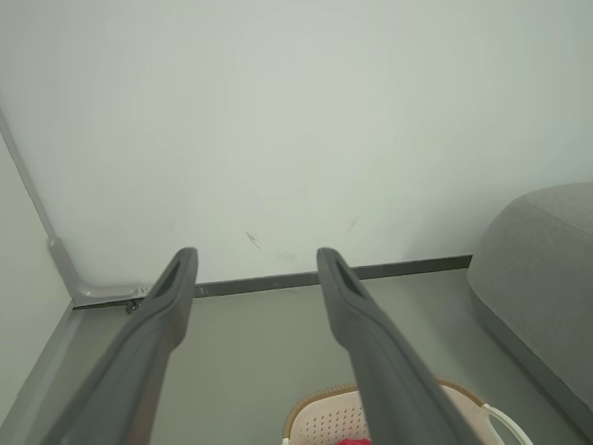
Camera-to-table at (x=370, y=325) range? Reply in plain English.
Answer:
I'd need a view that shows the table, and this one doesn't.
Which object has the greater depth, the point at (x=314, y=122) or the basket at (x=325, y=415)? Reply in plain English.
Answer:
I'd go with the point at (x=314, y=122).
